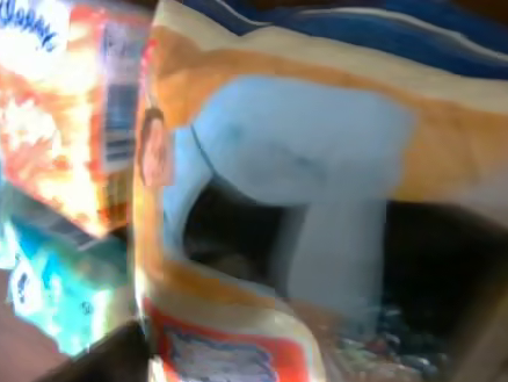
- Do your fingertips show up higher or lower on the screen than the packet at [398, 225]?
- lower
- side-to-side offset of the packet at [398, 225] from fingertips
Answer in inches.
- 0.6 inches right
